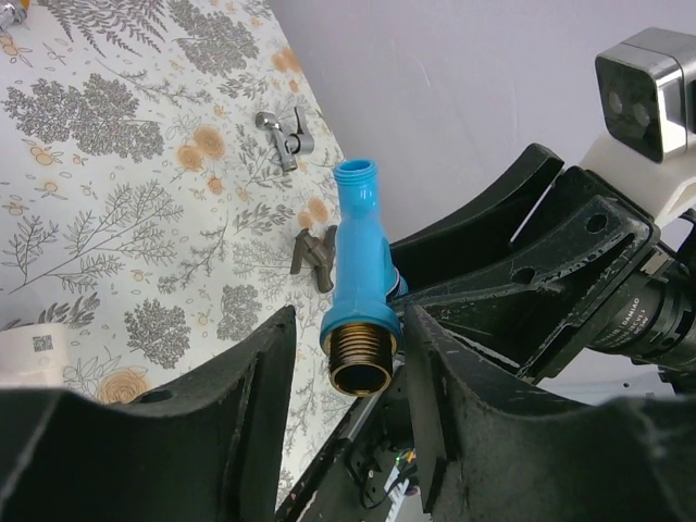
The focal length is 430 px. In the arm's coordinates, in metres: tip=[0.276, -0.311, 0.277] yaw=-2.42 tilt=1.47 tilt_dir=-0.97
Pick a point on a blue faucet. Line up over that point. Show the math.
Blue faucet: at (361, 331)
Spot straight below the gripper: (348, 318)
Error right in the image: about -0.006 m, ignoring height (the point only appears right of the landing spot because of the viewpoint)
Error up in the image: about -0.010 m
Image right, in the arm's axes = (cos(yaw), sin(yaw)) = (cos(-2.42), sin(-2.42)) = (-0.751, -0.661)
Image up, in the arm's axes = (-sin(yaw), cos(yaw)) = (0.661, -0.751)
Move = error right * image right + error up * image up = -0.006 * (-0.751, -0.661) + (-0.010) * (0.661, -0.751) = (-0.002, 0.011) m
New position = tip + move = (0.276, -0.311) + (-0.002, 0.011) = (0.274, -0.300) m
Length of the move = sqrt((-0.002)^2 + 0.011^2) = 0.011 m
Lined up before moving (within 0.02 m)? 0.011 < 0.02, so yes
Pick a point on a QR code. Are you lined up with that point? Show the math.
QR code: at (41, 343)
Spot straight below the gripper: (348, 318)
Error right in the image: about -0.036 m
Error up in the image: about 0.037 m, ignoring height (the point only appears below the landing spot because of the viewpoint)
Image right, in the arm's axes = (cos(yaw), sin(yaw)) = (cos(-2.42), sin(-2.42)) = (-0.751, -0.661)
Image up, in the arm's axes = (-sin(yaw), cos(yaw)) = (0.661, -0.751)
Move = error right * image right + error up * image up = -0.036 * (-0.751, -0.661) + 0.037 * (0.661, -0.751) = (0.051, -0.004) m
New position = tip + move = (0.276, -0.311) + (0.051, -0.004) = (0.327, -0.315) m
Length of the move = sqrt(0.051^2 + (-0.004)^2) = 0.051 m
Lined up (within 0.02 m)? 0.051 >= 0.02, so no
